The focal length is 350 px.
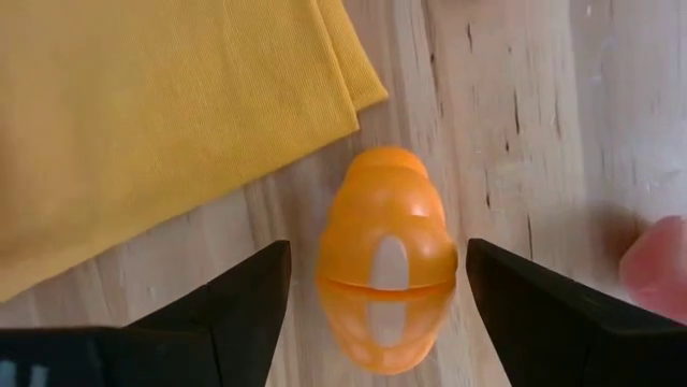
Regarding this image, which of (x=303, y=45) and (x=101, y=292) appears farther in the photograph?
(x=101, y=292)

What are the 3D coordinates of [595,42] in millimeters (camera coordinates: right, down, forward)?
(80, -50, 113)

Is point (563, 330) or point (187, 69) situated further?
point (187, 69)

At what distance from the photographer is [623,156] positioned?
117 mm

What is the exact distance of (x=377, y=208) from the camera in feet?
0.313

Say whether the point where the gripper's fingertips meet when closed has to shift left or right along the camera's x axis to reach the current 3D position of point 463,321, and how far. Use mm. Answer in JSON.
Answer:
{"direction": "right", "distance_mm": 31}

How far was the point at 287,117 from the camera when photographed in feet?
0.358

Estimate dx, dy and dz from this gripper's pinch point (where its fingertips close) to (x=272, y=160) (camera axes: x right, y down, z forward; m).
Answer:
(-0.036, -0.029, 0.003)

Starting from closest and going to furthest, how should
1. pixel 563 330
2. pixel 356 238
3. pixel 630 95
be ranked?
pixel 563 330
pixel 356 238
pixel 630 95

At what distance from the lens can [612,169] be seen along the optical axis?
11.8 centimetres

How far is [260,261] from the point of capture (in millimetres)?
88

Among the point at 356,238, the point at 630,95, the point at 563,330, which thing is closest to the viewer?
the point at 563,330

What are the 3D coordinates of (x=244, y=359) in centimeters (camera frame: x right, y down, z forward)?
(-2.2, 3.4, 7.1)

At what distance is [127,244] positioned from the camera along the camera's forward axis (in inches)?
4.97

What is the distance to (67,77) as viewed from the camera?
11.0cm

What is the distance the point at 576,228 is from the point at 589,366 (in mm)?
75

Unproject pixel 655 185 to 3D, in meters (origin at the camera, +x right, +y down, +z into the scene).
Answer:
(0.105, -0.003, 0.118)

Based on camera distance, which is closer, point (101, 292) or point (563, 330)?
point (563, 330)

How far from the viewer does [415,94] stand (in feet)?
0.383

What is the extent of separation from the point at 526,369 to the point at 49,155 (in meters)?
0.153

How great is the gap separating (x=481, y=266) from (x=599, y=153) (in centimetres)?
6.4

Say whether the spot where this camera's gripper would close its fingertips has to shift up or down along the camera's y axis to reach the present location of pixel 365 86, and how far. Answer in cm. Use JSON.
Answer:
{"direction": "up", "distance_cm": 5.2}

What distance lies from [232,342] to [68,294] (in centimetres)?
10.6

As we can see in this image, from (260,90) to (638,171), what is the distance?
0.129m

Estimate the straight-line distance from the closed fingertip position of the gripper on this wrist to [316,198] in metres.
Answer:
0.031

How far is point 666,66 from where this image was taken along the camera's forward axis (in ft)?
0.371
